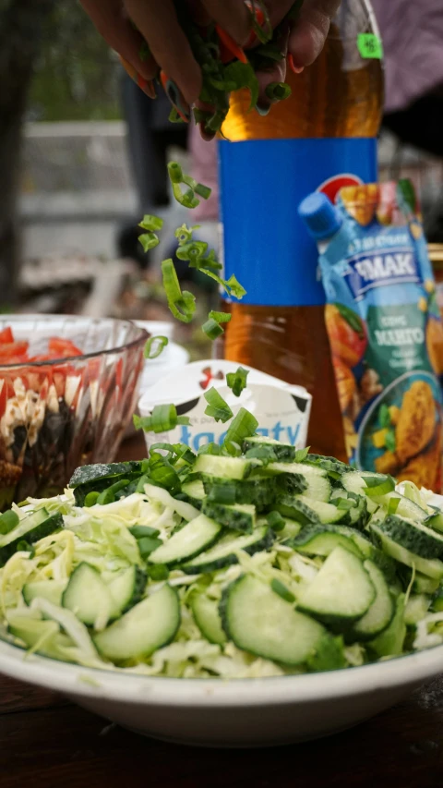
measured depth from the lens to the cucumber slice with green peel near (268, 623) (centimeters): 45.2
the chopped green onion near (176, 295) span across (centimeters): 0.9
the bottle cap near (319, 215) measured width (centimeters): 2.6
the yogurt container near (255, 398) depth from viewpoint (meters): 0.650
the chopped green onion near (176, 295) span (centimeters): 2.9
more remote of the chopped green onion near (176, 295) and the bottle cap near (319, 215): bottle cap
